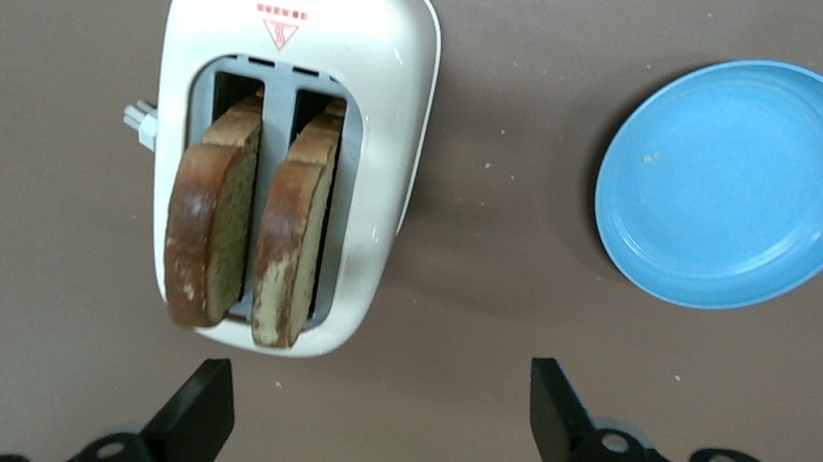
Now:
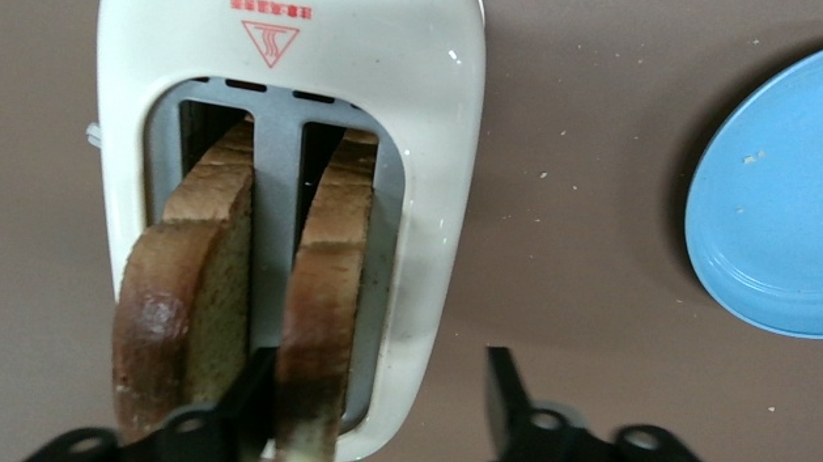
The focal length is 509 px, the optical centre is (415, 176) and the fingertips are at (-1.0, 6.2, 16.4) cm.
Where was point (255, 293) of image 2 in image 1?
[255, 213]
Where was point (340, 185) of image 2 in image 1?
[317, 132]
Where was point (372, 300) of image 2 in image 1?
[337, 220]
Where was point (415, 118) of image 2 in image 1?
[371, 87]
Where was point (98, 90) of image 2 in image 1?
[161, 65]
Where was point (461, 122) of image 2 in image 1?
[402, 92]
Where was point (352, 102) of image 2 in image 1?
[330, 75]
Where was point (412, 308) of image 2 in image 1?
[364, 226]
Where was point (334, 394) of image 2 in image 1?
[294, 247]
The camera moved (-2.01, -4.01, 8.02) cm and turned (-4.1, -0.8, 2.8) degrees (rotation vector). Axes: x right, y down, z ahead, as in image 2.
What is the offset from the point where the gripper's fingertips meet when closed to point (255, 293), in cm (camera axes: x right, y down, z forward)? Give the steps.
In image 1: (255, 213)
Lens distortion: small
With the camera's turn undone = (255, 213) rotated by (4.1, 0.8, -2.8) degrees = (264, 184)
Disparity in y = 184 - 293 = -109 px
Pixels from centre = 184 - 176 = 8 px
Depth = (focal length * move down - pixels from centre * move ahead) / disparity = (509 * (-4.01) - 8 * 8.02) / (-109) = (-2041.09 - 64.16) / (-109) = -2105.25 / (-109) = 19.3 cm
Right of the camera = (x - centre x) * depth / focal length = (255 - 415) * 19.3 / 509 = -6.1 cm
Down from the camera = (y - centre y) * depth / focal length = (293 - 176) * 19.3 / 509 = 4.4 cm
Offset = (right, down, depth) - fingertips = (-6.1, 4.4, 19.3) - (-1.0, 6.2, 16.4) = (-5.1, -1.8, 2.9) cm
If I closed now, would that point be between the fingertips? no
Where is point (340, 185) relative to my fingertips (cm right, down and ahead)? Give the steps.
In image 1: (317, 132)
Lens distortion: small
With the camera's turn undone = (317, 132) rotated by (4.1, 0.8, -2.8) degrees = (321, 100)
Disparity in y = 100 - 185 = -85 px
Pixels from centre = 100 - 176 = -76 px
Depth = (focal length * move down - pixels from centre * move ahead) / disparity = (509 * (-4.01) - (-76) * 8.02) / (-85) = (-2041.09 - (-609.52)) / (-85) = -1431.57 / (-85) = 16.8 cm
Right of the camera = (x - centre x) * depth / focal length = (340 - 415) * 16.8 / 509 = -2.5 cm
Down from the camera = (y - centre y) * depth / focal length = (185 - 176) * 16.8 / 509 = 0.3 cm
Offset = (right, down, depth) - fingertips = (-2.5, 0.3, 16.8) - (-1.0, 6.2, 16.4) = (-1.5, -5.9, 0.4) cm
If I closed now, would that point be between the fingertips? no
